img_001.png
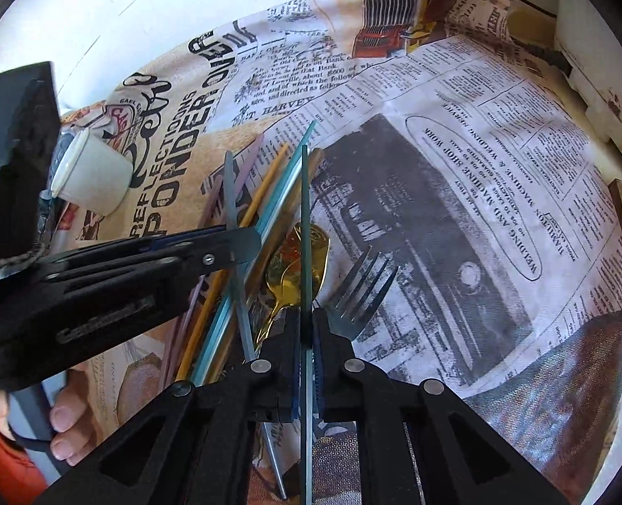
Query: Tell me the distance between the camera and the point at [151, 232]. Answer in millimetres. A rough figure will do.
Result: 207 mm
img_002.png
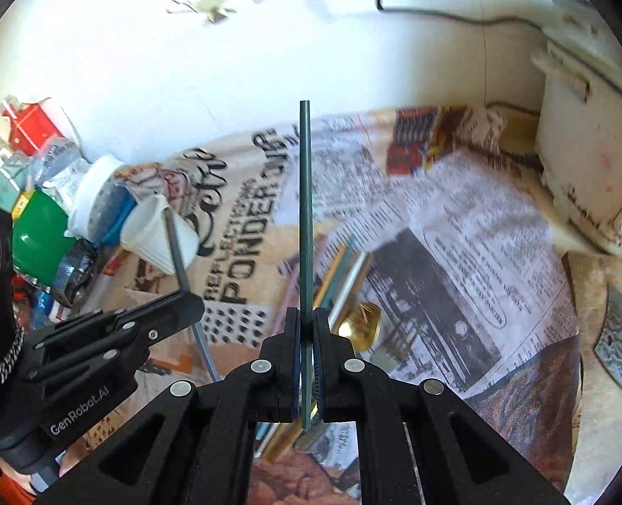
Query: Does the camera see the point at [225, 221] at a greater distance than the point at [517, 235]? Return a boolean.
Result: True
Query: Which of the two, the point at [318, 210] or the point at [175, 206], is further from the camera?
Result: The point at [175, 206]
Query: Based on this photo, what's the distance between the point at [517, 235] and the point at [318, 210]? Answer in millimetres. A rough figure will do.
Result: 249 mm
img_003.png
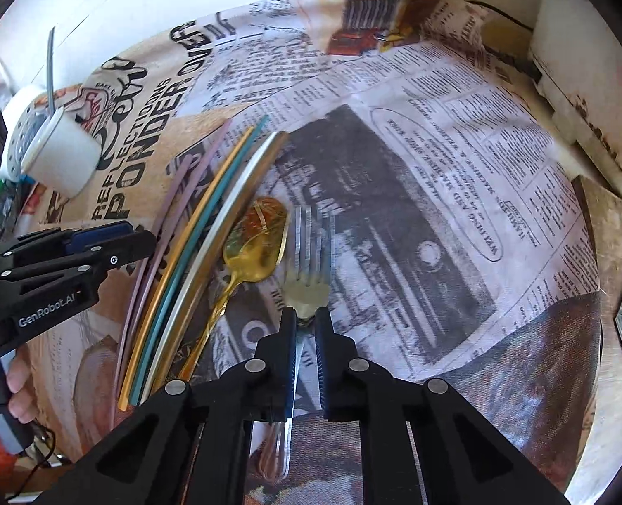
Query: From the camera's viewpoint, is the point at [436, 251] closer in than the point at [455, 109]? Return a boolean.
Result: True
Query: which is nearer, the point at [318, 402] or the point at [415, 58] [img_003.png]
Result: The point at [318, 402]
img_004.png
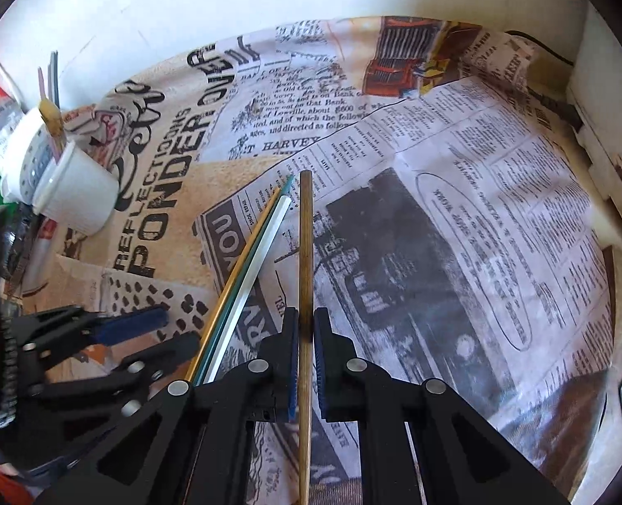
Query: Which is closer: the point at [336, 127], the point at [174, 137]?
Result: The point at [336, 127]
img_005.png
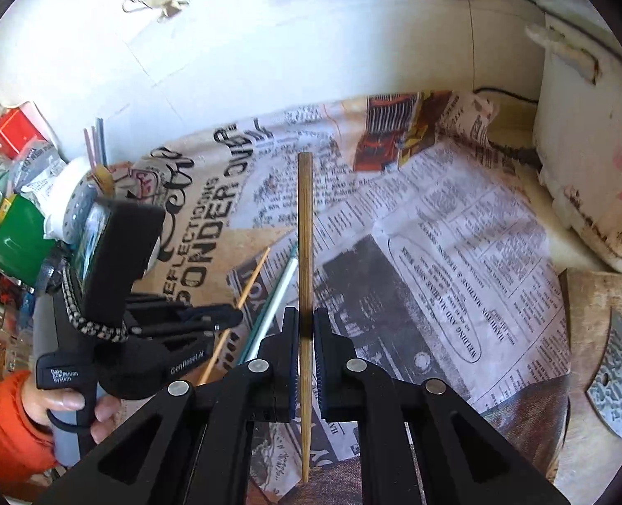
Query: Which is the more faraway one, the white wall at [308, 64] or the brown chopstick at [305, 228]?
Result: The white wall
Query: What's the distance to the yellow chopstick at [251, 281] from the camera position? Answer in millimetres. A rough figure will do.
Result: 248 mm
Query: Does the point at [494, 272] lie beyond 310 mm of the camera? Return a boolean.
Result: False
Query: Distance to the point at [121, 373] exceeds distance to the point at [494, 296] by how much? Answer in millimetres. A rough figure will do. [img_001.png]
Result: 69 mm
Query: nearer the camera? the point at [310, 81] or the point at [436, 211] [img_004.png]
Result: The point at [436, 211]
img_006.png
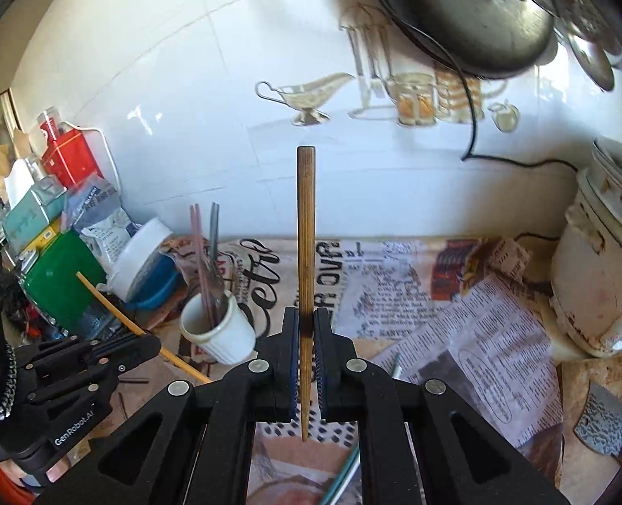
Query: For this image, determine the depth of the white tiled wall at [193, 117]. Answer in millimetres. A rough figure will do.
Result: 337 mm
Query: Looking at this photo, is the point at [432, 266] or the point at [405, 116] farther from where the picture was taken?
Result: The point at [432, 266]
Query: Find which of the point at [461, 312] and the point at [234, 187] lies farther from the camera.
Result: The point at [234, 187]
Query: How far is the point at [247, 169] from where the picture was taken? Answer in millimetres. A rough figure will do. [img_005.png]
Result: 350 mm
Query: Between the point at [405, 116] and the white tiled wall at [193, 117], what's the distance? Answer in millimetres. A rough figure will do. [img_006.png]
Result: 320 mm
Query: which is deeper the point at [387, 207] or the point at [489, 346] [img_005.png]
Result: The point at [387, 207]
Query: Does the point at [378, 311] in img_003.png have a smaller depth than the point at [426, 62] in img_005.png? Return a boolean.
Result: True
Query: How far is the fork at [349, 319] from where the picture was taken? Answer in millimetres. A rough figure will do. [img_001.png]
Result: 131 mm
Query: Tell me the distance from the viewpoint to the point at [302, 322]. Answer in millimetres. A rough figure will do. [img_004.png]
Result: 117 mm
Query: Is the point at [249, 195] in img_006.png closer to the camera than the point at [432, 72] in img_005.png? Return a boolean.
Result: False
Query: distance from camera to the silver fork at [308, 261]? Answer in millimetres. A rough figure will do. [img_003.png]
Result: 137 mm
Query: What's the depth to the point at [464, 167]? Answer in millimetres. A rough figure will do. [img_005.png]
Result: 241 mm
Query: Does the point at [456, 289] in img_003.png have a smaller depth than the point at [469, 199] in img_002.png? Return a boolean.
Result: True
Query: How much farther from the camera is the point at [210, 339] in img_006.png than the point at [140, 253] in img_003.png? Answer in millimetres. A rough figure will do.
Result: 155 mm
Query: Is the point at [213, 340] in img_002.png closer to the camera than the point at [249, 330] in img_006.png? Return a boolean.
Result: True
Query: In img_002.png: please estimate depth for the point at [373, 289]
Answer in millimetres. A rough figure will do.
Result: 243 mm
